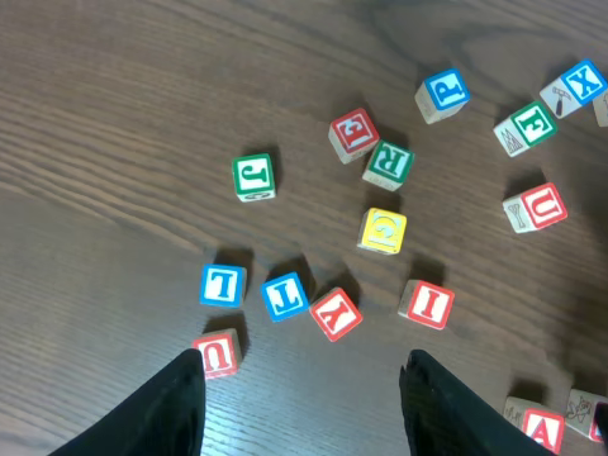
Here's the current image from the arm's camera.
Which of these two is farther away from the gripper's fingertips: the cube at (535,209) or the blue block at (281,290)?
The cube.
What horizontal direction, left or right, takes the yellow block at (380,232) to the cube at (535,209) in this picture?
Right.
